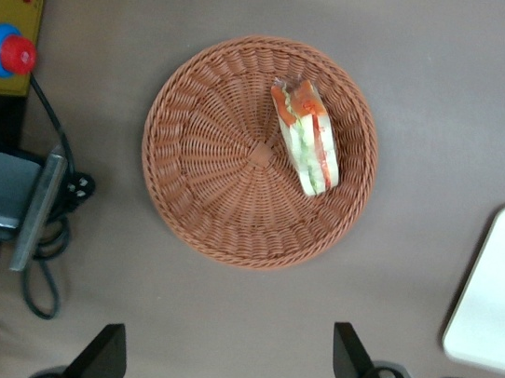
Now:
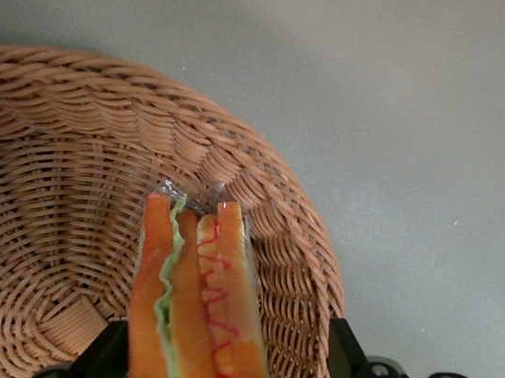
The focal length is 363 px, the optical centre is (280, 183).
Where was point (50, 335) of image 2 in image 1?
[252, 160]
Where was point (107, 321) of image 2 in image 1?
[272, 149]
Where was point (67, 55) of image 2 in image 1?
[230, 40]
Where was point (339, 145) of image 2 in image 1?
[350, 40]
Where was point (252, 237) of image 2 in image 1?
[321, 94]
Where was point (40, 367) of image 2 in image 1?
[252, 174]
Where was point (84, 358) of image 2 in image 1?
on the gripper
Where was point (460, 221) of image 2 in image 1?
[432, 57]
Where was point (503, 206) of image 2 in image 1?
[457, 40]
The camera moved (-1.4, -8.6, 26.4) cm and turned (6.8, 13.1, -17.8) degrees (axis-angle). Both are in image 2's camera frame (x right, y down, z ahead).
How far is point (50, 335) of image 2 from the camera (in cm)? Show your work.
Match in image 1: (252, 160)
Lens distortion: small
With the camera's turn undone = (252, 160) rotated by (-6.8, -13.1, 17.8) degrees = (169, 182)
Parallax in y = 182 - 335 = -153 px
Pixels from centre = 182 - 183 = -1 px
Depth = (focal length × move down - pixels from centre × move ahead) / parallax = (363 × (-8.6) - (-1) × 26.4) / (-153) = (-3121.8 - (-26.4)) / (-153) = -3095.4 / (-153) = 20.2 cm
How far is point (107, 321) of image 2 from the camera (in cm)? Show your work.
Match in image 1: (272, 149)
Lens distortion: small
With the camera's turn undone = (272, 149) rotated by (-6.8, -13.1, 17.8) degrees = (193, 177)
Parallax in y = 177 - 321 = -144 px
Pixels from centre = 177 - 183 = -6 px
Depth = (focal length × move down - pixels from centre × move ahead) / parallax = (363 × (-8.6) - (-6) × 26.4) / (-144) = (-3121.8 - (-158.4)) / (-144) = -2963.4 / (-144) = 20.6 cm
